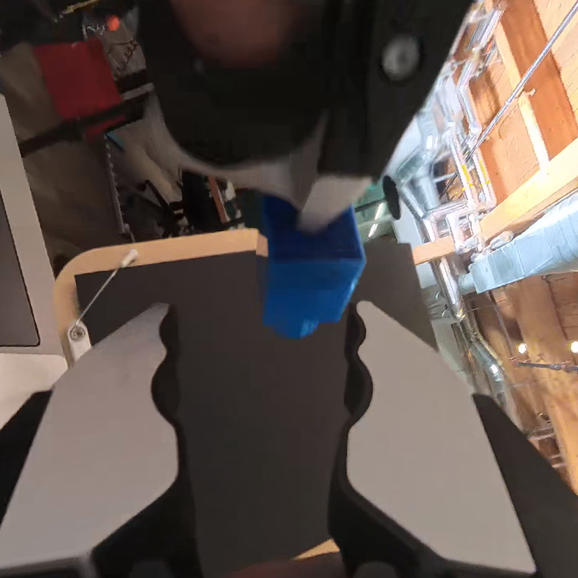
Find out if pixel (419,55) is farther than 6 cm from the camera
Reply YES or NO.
YES.
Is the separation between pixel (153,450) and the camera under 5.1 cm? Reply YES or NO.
NO.
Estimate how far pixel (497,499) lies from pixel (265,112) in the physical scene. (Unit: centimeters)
8.2 cm.
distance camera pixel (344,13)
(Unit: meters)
0.087 m.
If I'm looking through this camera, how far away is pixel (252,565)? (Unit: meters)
0.344 m.
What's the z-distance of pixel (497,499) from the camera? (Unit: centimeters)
6.8 cm.
